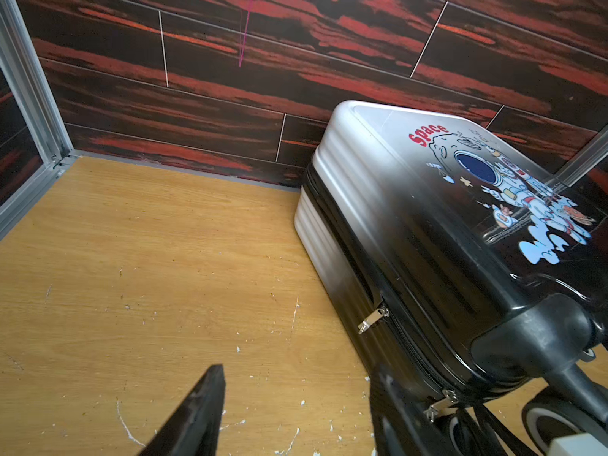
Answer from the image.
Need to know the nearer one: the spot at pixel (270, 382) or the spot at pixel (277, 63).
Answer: The spot at pixel (270, 382)
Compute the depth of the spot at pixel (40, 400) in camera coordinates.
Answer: 24.9 centimetres
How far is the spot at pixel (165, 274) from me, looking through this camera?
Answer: 38.0 centimetres
